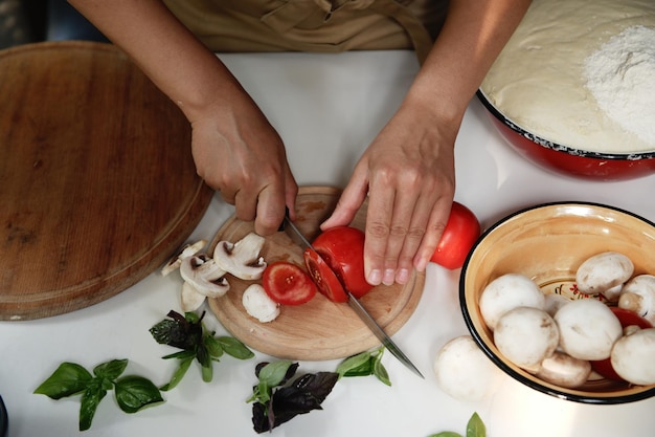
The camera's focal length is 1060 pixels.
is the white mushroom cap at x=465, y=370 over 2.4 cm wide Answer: Yes.
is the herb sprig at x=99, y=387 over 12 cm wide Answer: No.
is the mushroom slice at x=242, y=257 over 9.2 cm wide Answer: No.
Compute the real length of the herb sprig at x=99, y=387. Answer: Somewhere around 11.1 cm.
